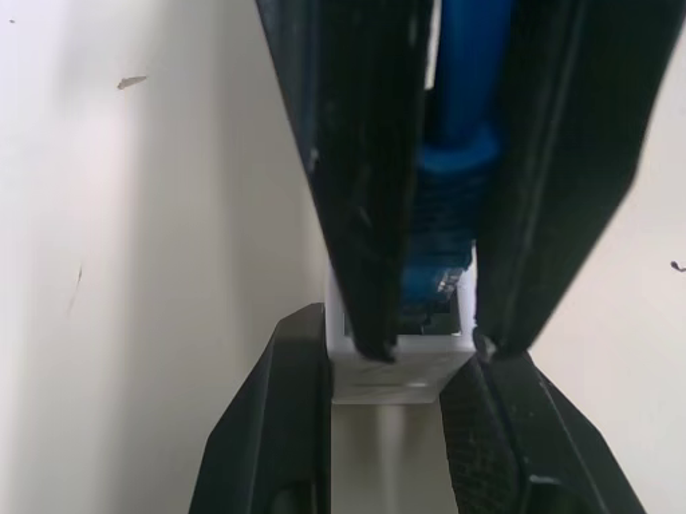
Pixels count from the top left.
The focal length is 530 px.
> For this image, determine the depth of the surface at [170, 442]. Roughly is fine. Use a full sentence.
Relative to the camera, the surface at [170, 442] sits at a depth of 95 mm.
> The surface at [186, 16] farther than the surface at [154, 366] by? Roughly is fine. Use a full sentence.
With the surface at [154, 366] set to zero depth, the surface at [186, 16] sits at 28 mm.
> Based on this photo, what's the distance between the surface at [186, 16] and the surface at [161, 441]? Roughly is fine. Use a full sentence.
Between the surface at [186, 16] and the surface at [161, 441], the distance is 98 mm.
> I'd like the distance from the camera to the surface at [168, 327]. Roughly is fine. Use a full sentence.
From the look of it, the surface at [168, 327] is 102 mm from the camera.
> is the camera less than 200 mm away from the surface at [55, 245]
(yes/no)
yes
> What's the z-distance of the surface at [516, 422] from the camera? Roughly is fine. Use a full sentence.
The surface at [516, 422] has a depth from the camera of 63 mm.
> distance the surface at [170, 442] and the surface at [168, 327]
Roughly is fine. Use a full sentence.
The surface at [170, 442] and the surface at [168, 327] are 22 mm apart.
